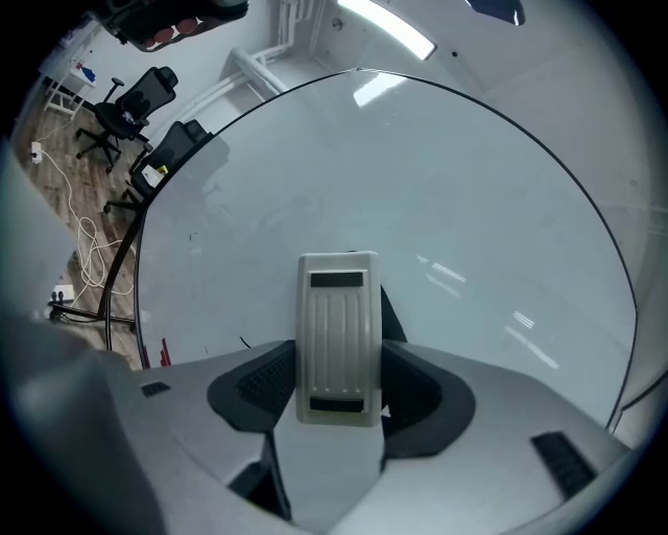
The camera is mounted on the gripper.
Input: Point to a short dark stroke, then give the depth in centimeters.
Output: x=242, y=342, 13.4 centimetres
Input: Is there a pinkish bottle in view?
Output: No.
